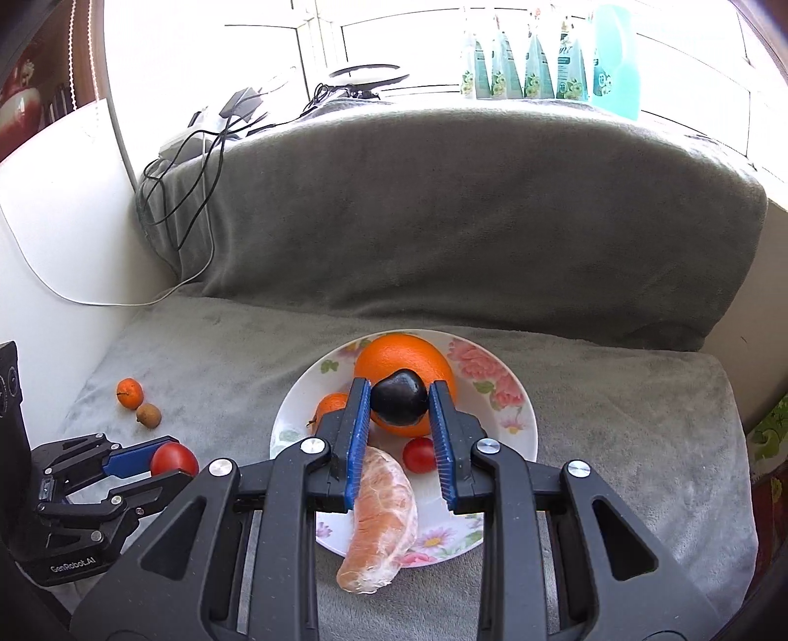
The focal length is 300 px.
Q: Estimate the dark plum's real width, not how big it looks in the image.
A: Roughly 2.4 cm
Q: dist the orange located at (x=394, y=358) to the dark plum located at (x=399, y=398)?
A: Roughly 6.5 cm
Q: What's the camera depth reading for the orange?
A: Roughly 18.6 cm
